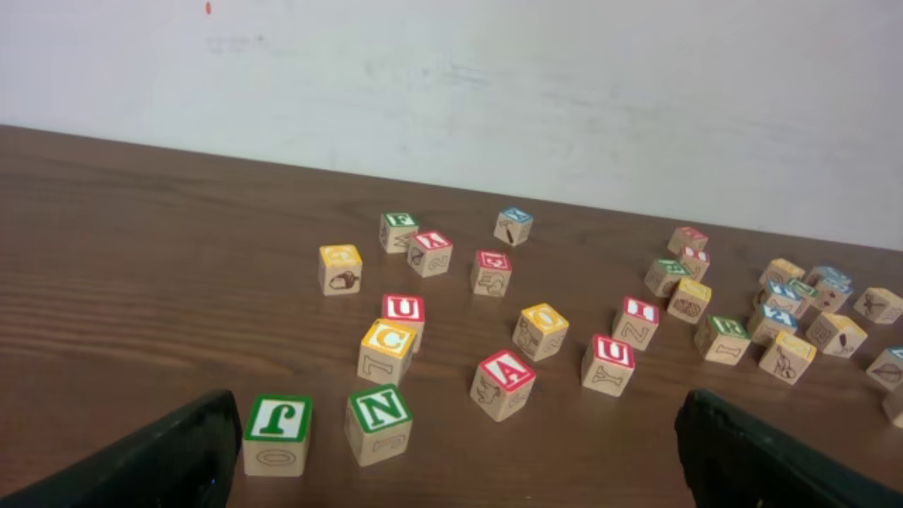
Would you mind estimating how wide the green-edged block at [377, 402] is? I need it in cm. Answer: 2.7 cm
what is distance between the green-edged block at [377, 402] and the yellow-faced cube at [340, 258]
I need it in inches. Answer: 5.8 in
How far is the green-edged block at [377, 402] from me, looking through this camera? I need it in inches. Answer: 10.3 in
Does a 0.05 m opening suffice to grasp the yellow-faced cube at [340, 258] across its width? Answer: yes
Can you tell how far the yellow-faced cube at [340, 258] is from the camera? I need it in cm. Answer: 37.5 cm
